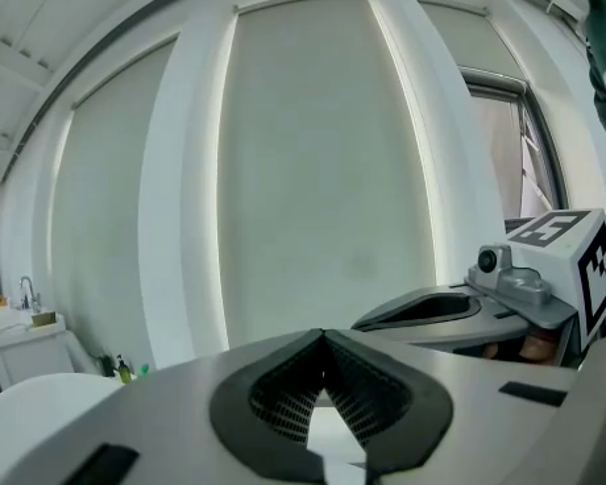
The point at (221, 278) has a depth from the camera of 70 centimeters.
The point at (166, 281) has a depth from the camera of 55 centimeters.
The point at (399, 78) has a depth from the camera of 59 centimeters.
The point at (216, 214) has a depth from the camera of 70 centimeters.
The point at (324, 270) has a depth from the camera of 63 centimeters.
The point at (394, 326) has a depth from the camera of 11 centimeters.
